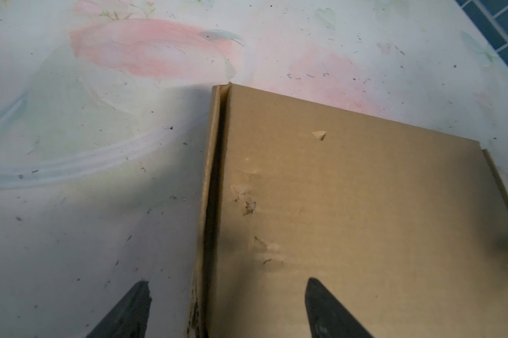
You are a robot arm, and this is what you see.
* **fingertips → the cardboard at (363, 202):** 13 cm
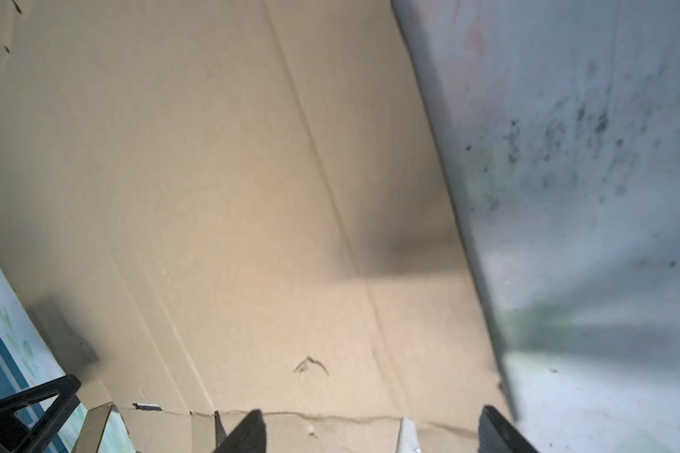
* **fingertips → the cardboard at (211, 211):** 13 cm
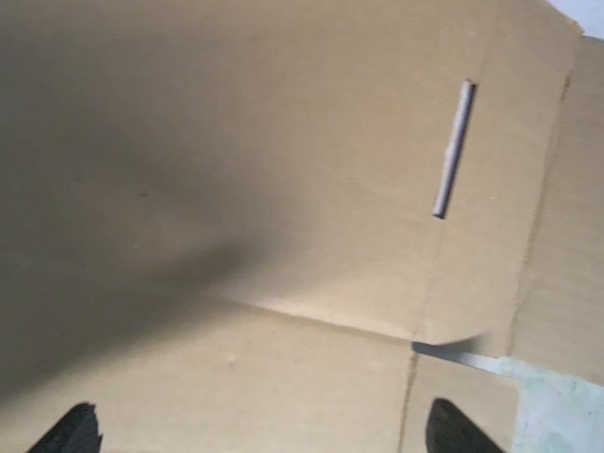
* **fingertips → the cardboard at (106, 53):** 11 cm
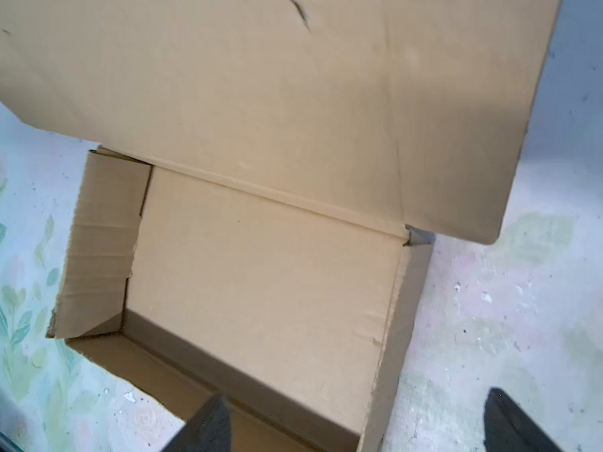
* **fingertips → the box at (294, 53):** 11 cm
